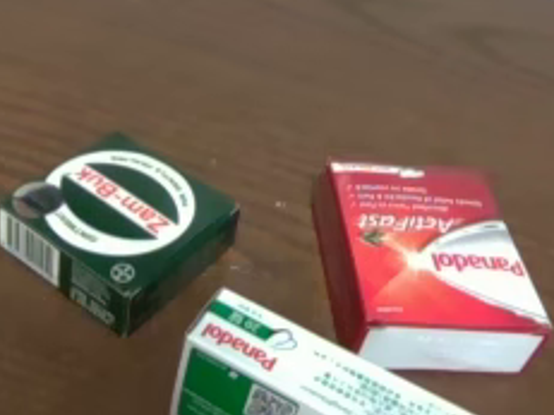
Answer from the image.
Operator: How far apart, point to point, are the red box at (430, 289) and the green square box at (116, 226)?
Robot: 4.5 inches
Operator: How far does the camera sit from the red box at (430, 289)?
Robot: 11.1 inches
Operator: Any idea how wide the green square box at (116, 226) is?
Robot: 2.6 inches
